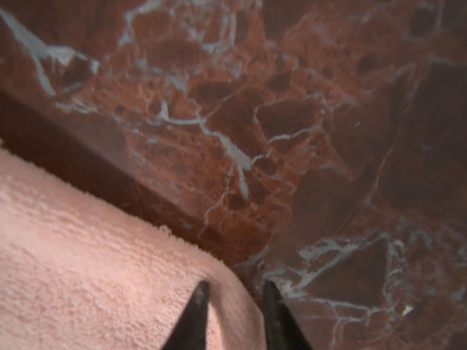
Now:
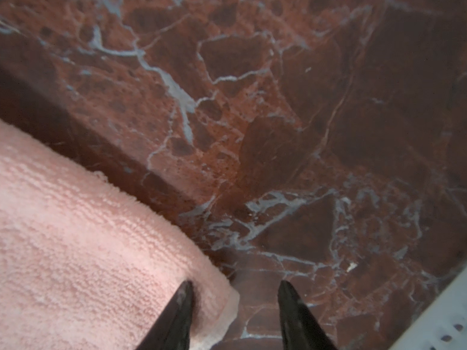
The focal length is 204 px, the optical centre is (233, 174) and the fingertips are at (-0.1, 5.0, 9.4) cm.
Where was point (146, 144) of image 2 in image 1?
[204, 201]
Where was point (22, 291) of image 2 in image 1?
out of view
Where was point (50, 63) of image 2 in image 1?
[121, 135]
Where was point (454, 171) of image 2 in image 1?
out of view
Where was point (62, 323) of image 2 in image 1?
out of view
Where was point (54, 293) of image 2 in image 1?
out of view
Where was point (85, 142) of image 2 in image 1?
[148, 203]
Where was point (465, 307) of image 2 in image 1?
out of view
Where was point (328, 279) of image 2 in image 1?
[383, 324]
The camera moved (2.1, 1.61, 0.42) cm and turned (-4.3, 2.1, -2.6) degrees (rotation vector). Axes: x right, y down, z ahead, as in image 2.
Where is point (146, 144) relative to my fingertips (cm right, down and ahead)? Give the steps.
In image 1: (204, 201)
Lens distortion: small
Without the rotation = (204, 201) rotated by (4.3, -2.1, 2.6) degrees = (196, 184)
Parallax in x = 196 - 146 = 50 px
Pixels from centre = 196 - 233 = -37 px
Depth = (focal length * move right - pixels from centre * move ahead) / parallax = (204 * 2.1 - (-37) * 0.42) / 50 = (428.4 - (-15.54)) / 50 = 443.94 / 50 = 8.9 cm
Right of the camera = (x - centre x) * depth / focal length = (146 - 233) * 8.9 / 204 = -3.8 cm
Down from the camera = (y - centre y) * depth / focal length = (144 - 174) * 8.9 / 204 = -1.3 cm
Offset = (right, down, depth) - fingertips = (-3.8, -1.3, 8.9) - (-0.1, 5.0, 9.4) = (-3.7, -6.3, -0.5) cm
Would the fingertips close on that exact spot? no
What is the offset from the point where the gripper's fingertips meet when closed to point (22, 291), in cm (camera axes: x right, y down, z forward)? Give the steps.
In image 1: out of view, so can't triangulate
Estimated depth ≈ 9.6 cm
Right of the camera ≈ -10.0 cm
Down from the camera ≈ 5.2 cm
Offset = (right, down, depth) - fingertips = (-10.0, 5.2, 9.6) - (-0.1, 5.0, 9.4) = (-9.9, 0.2, 0.2) cm
Would the fingertips close on that exact spot? no
